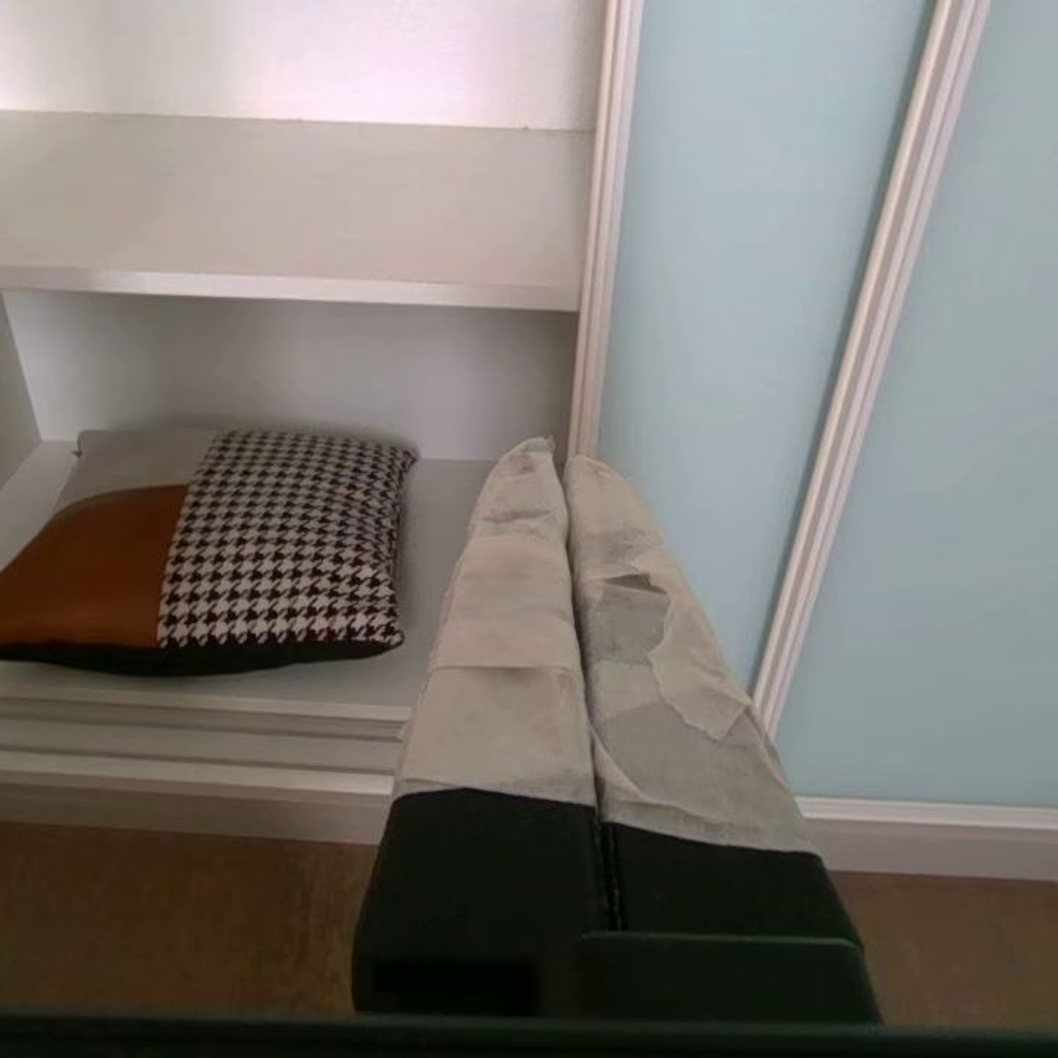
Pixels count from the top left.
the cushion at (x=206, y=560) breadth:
39 centimetres
